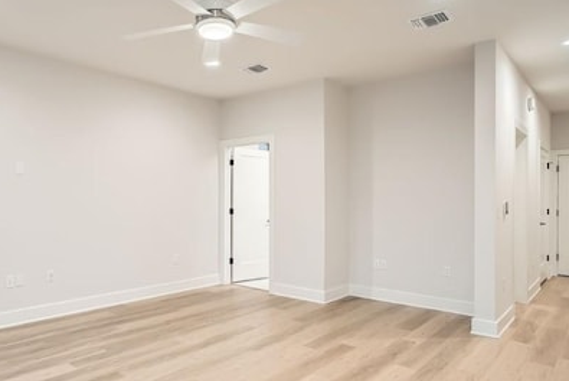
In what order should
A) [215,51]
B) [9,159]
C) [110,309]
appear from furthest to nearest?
1. [110,309]
2. [9,159]
3. [215,51]

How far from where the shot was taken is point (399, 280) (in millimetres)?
5511

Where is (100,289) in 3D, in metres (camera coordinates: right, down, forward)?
(-2.18, 1.17, 4.78)

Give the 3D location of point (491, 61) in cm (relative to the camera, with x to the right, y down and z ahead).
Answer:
(188, -119, 433)

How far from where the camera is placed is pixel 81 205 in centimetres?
462

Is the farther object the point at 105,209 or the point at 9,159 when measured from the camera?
the point at 105,209

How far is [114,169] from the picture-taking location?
500 cm

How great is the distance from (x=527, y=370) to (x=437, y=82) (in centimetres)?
318

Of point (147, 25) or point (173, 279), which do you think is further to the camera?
point (173, 279)

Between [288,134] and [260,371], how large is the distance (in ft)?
10.9

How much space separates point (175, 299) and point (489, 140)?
3.91m

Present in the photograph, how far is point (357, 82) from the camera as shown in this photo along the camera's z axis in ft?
18.9

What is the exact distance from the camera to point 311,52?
14.8ft

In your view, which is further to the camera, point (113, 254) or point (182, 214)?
point (182, 214)

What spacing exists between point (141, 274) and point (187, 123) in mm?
2193

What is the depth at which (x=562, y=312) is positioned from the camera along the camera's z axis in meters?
5.29

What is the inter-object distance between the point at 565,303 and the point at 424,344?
2.80 meters

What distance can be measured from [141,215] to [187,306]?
1.30 metres

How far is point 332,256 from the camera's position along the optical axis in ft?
18.1

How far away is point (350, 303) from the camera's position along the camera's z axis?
5.36 meters

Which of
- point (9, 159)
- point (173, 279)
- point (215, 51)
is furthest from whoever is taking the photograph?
point (173, 279)

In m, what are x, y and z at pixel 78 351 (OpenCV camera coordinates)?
(-1.74, 1.35, 3.37)

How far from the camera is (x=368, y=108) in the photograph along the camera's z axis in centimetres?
580
